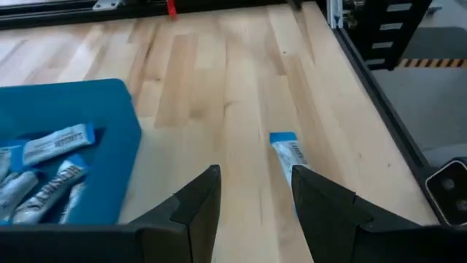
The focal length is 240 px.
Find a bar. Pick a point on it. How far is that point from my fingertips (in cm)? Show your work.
Where the fingertips would meet: at (257, 175), depth: about 11.0 cm
Bar: at (290, 153), depth: about 23.6 cm
Forward = object depth - fingertip depth = 23.6 - 11.0 = 12.6 cm
Right of the fingertips: about 4.4 cm
Down from the fingertips: about 0.0 cm
Total distance = sqrt(forward^2 + right^2 + down^2) = sqrt(12.6^2 + 4.4^2 + 0.0^2) = 13.3 cm
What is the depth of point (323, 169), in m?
0.241
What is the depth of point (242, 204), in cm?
22.5
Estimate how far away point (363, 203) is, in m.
0.069
